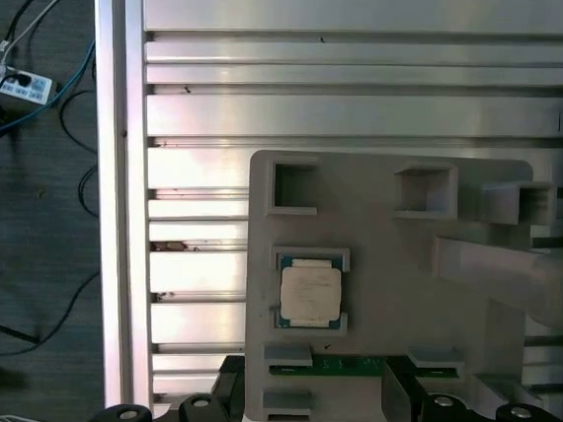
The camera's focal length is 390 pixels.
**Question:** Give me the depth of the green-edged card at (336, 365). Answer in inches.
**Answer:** 11.1

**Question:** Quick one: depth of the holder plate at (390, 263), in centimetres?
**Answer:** 29.5

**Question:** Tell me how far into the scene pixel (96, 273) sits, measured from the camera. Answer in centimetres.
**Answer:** 112.4

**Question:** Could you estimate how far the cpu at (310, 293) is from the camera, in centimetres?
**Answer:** 28.0

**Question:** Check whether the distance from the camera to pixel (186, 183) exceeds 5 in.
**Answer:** Yes.

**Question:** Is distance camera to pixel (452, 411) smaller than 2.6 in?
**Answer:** No.

